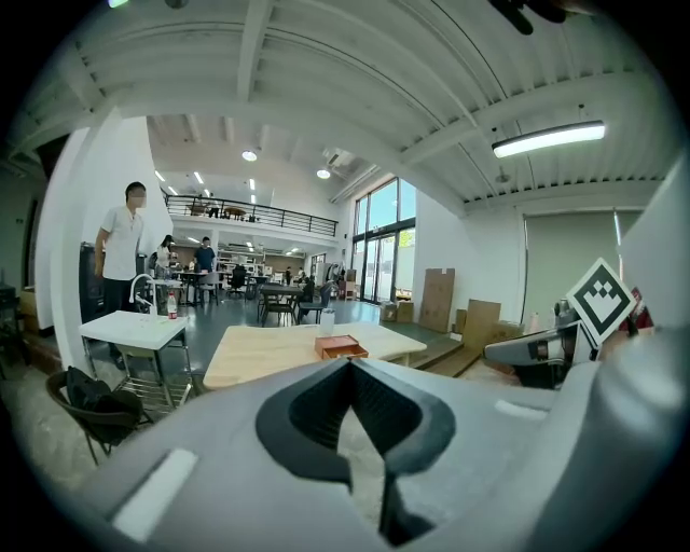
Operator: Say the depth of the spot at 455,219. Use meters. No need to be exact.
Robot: I'd estimate 2.92 meters.
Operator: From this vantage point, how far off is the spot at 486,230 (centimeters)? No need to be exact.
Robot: Its depth is about 239 centimeters.
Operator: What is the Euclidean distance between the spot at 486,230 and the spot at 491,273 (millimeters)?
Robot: 798 millimeters or so.
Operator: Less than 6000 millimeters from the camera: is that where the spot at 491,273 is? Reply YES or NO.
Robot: YES.
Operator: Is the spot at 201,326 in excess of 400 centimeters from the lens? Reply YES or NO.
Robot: NO.
